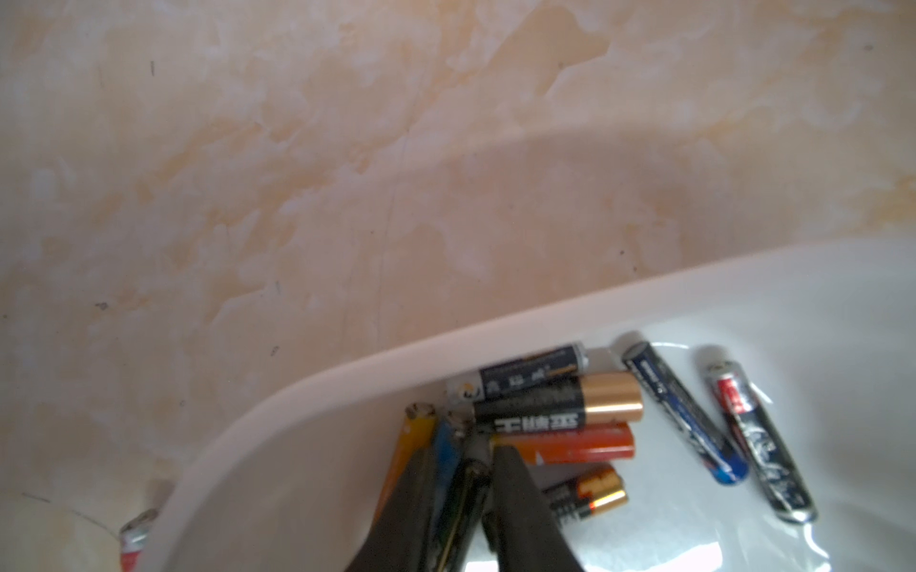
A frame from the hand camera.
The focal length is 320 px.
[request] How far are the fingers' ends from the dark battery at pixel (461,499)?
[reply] 9 mm.
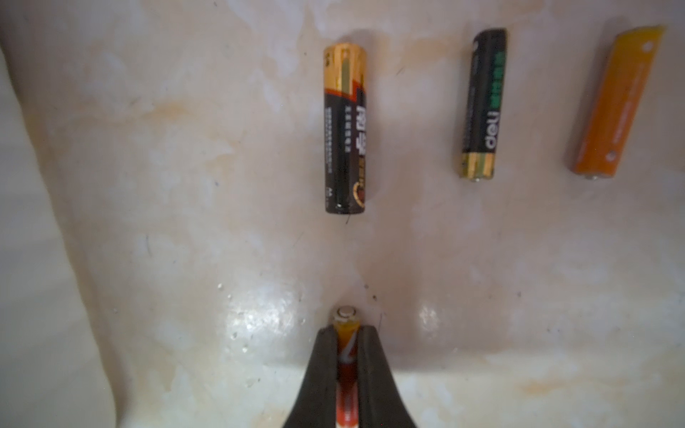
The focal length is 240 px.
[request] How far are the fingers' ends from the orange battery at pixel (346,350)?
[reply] 9 mm.
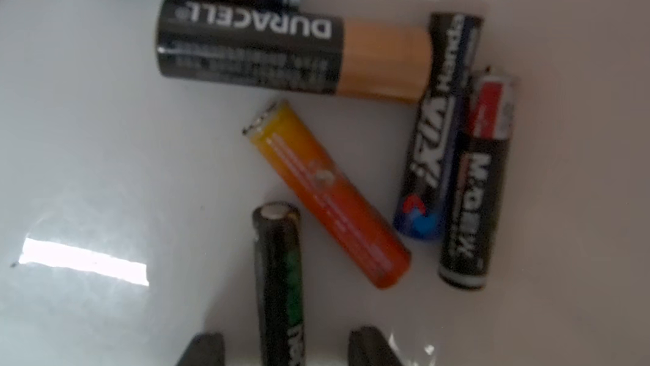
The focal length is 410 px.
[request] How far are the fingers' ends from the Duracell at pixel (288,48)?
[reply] 68 mm.
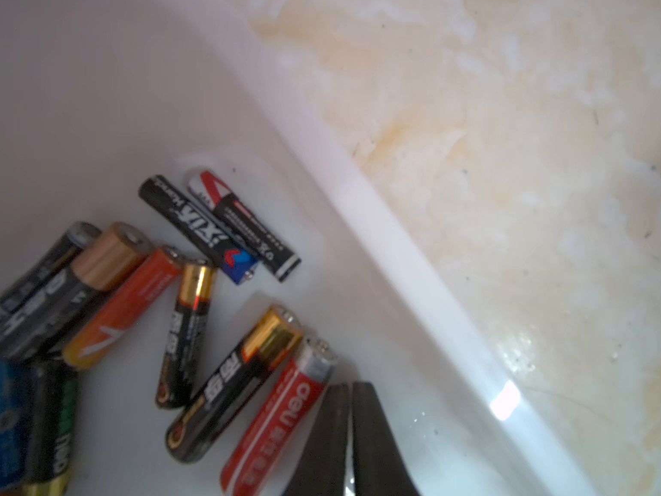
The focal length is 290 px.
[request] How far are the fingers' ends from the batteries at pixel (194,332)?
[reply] 53 mm.
